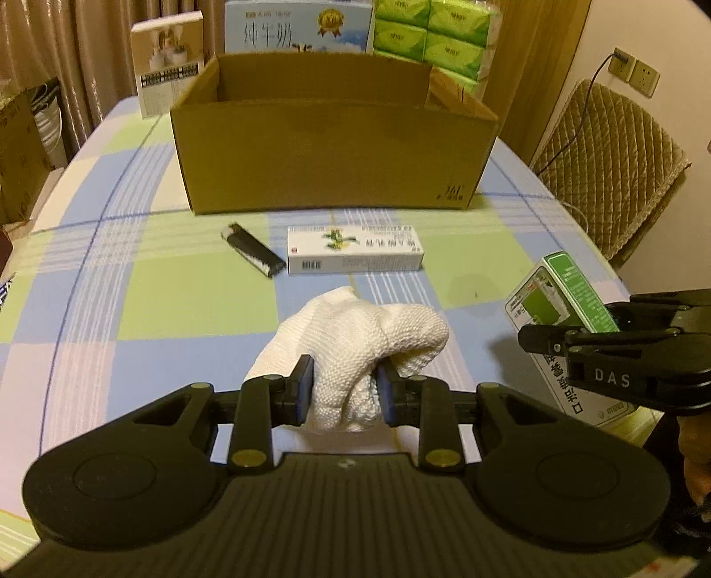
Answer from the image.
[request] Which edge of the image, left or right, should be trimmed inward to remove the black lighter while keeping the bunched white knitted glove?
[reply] left
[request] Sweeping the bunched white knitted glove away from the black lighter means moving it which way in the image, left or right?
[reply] right
